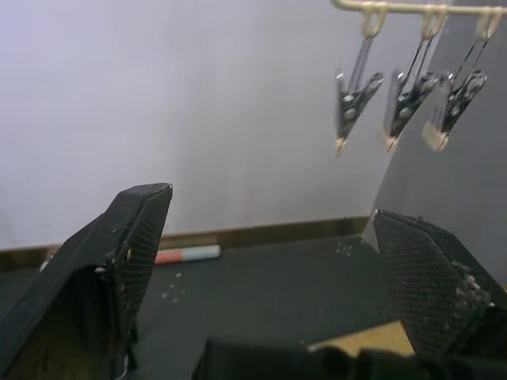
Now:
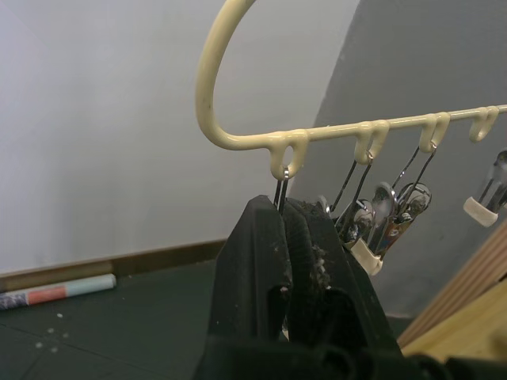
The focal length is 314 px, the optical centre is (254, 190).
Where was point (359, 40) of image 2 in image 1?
out of view
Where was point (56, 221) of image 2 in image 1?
[179, 194]
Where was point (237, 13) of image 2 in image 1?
out of view
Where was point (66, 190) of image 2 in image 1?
[187, 168]
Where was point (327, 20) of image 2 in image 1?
out of view
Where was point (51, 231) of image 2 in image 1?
[174, 202]
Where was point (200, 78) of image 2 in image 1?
out of view
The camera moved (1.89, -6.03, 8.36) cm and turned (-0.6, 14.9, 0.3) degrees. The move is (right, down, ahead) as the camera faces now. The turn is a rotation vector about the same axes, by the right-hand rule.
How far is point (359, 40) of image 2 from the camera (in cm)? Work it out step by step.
Same point in image 1: out of view, so can't triangulate
Estimated depth ≈ 68.0 cm
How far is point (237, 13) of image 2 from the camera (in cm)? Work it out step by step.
Same point in image 1: out of view, so can't triangulate
Estimated depth ≈ 8.2 cm
